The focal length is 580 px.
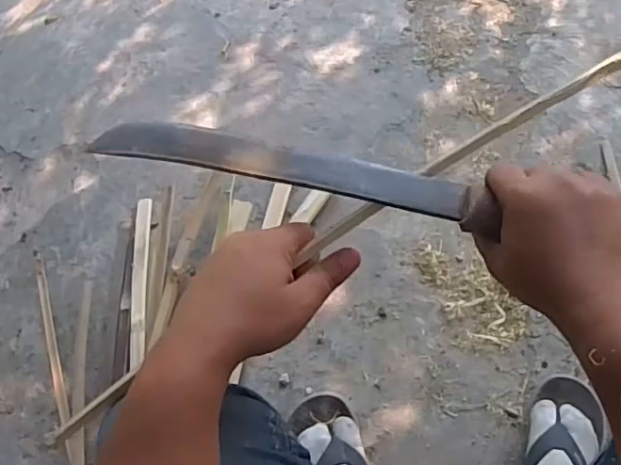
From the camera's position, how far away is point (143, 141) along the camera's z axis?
409 mm

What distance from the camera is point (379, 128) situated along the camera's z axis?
0.94 meters

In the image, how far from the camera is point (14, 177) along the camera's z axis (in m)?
1.00

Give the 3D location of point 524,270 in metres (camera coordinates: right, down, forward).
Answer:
(0.134, 0.023, 0.348)

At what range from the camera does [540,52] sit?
3.231ft

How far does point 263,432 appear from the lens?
39.8cm

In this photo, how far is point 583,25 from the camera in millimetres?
1002

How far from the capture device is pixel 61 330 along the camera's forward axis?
0.83 m

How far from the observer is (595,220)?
1.096 feet

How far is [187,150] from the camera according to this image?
1.350ft

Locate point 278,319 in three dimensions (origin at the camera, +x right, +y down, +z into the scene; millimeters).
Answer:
(-20, 53, 357)
